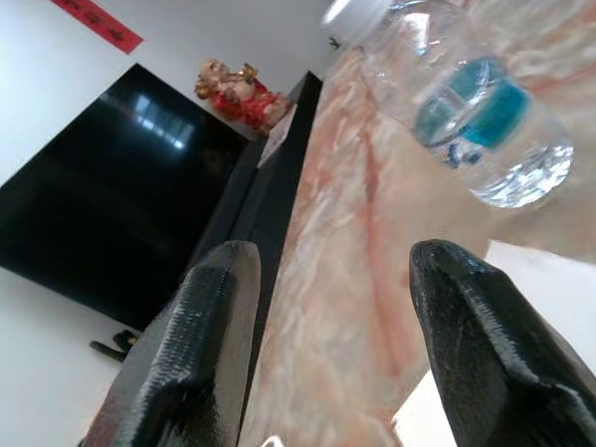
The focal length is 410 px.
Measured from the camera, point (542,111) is 8 inches away.
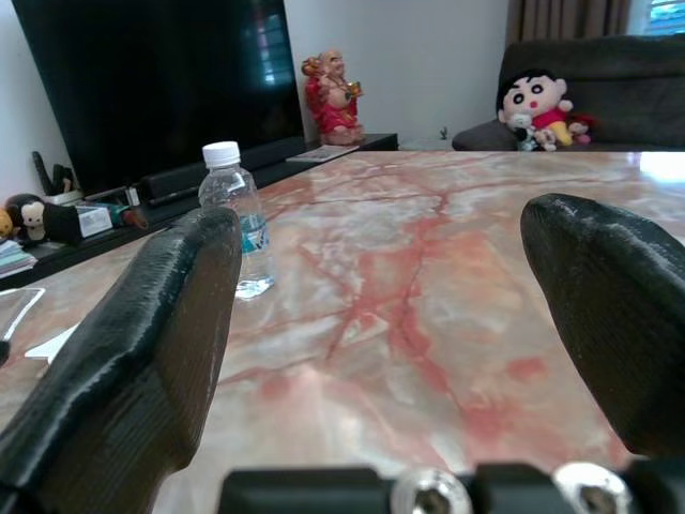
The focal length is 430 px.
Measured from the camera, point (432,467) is 8 inches away.
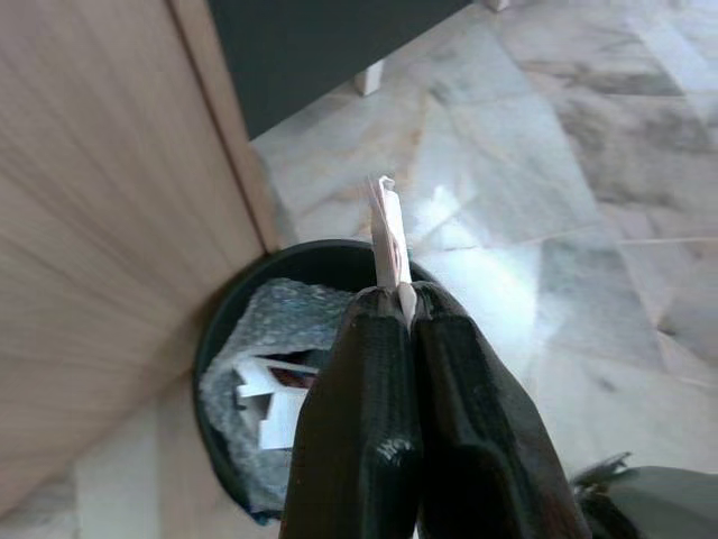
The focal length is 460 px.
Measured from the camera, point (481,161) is 36 inches away.
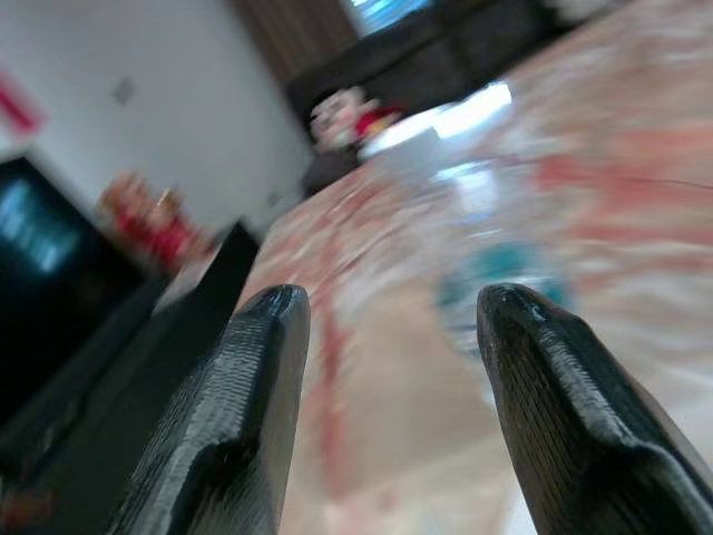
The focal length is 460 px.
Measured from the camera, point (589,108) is 18 inches away.
